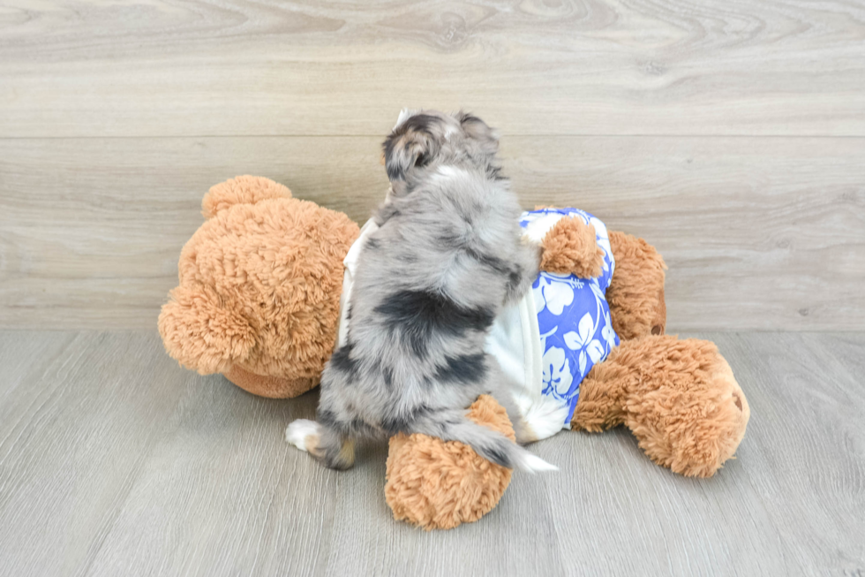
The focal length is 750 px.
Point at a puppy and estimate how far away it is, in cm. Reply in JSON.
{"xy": [429, 299], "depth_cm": 48.6}
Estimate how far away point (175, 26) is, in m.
0.604
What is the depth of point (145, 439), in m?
0.585
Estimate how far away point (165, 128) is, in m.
0.639
